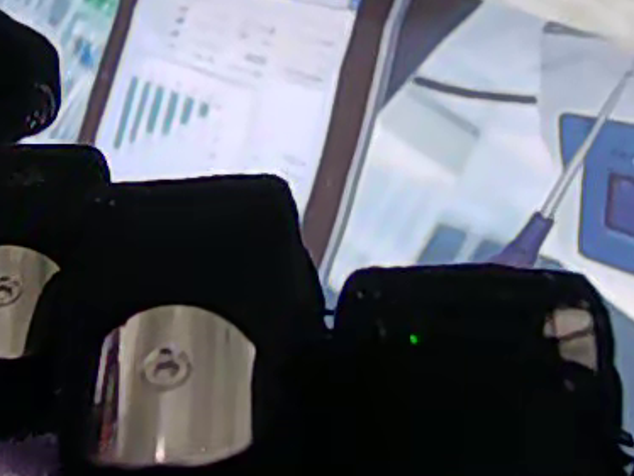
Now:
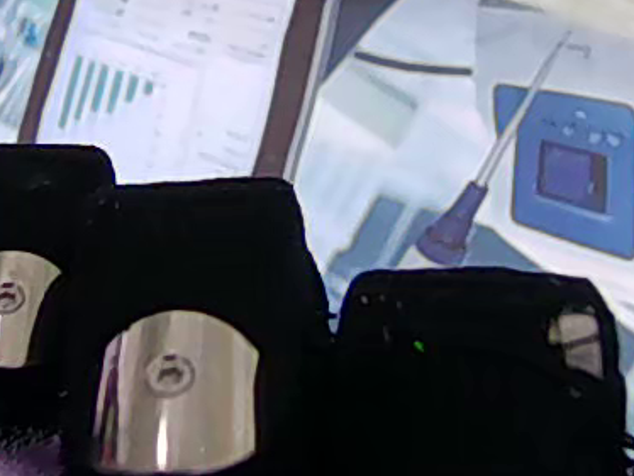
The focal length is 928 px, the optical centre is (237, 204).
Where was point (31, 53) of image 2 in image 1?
[86, 73]
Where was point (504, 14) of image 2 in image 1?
[569, 41]
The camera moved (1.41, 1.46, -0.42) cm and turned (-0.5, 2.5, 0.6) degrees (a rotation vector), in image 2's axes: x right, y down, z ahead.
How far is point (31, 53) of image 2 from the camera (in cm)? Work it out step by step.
Same point in image 1: (86, 73)
Lens distortion: small
Without the rotation = (86, 73) rotated by (0.5, -2.5, -0.6) degrees = (42, 65)
Shift in y = 65 − 53 = 12 px
Pixels from centre = 65 − 204 = -139 px
Depth = (focal length × move down − pixels from centre × move ahead) / shift = (928 × 1.46 − (-139) × (-0.42)) / 12 = (1354.88 − 58.38) / 12 = 1296.5 / 12 = 108.0 cm
